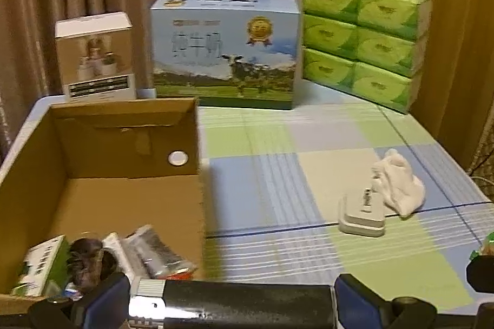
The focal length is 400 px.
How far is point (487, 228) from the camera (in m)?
0.53
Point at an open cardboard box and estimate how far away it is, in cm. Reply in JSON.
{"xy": [28, 163], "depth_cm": 44.7}
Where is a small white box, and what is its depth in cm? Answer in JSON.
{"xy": [96, 58], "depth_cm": 65.5}
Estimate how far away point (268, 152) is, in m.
0.68
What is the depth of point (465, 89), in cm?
101.2
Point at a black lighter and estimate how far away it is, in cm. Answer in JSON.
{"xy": [239, 315], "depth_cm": 14.2}
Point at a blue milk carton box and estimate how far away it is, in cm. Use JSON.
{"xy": [225, 52], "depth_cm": 73.0}
